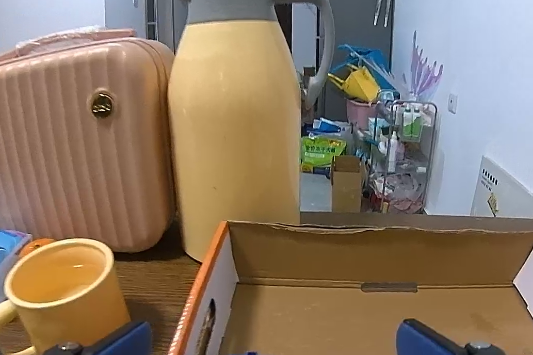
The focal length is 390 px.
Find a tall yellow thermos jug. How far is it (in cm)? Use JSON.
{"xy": [233, 131], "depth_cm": 35.3}
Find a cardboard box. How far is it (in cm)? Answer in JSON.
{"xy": [381, 245], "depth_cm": 35.8}
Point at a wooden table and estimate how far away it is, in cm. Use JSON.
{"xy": [153, 286], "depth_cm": 38.6}
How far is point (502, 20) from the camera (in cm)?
109.1
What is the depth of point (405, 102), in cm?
181.9
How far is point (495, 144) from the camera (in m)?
1.264
